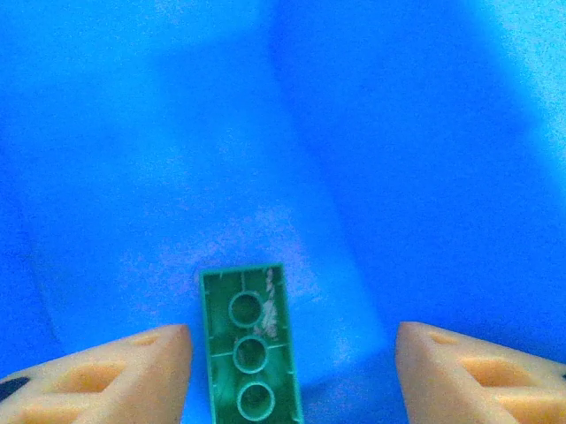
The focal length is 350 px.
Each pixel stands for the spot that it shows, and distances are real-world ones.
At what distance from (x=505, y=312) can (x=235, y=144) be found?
0.400ft

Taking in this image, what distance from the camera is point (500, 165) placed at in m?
0.070

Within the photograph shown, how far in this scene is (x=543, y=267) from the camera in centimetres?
6.9

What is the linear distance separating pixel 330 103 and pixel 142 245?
9.5 cm

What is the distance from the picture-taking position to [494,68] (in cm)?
6.4

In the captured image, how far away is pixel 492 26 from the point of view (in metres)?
0.062

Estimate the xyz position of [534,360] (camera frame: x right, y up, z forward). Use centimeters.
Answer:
(4.9, -2.9, 6.7)

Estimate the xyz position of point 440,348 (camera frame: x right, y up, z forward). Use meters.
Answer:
(0.032, -0.029, 0.073)

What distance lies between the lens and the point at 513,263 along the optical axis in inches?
2.97

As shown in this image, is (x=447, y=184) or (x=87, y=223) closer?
(x=447, y=184)

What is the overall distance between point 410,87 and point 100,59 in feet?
0.438

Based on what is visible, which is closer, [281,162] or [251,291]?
[251,291]

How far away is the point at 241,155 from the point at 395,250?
0.080m

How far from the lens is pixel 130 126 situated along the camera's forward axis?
0.502ft

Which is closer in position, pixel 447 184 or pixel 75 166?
pixel 447 184

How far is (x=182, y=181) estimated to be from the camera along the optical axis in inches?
6.03

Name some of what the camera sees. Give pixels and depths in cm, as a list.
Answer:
- blue tray [398,177]: 10.4 cm
- green lego [249,354]: 12.6 cm

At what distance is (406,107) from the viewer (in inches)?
3.54
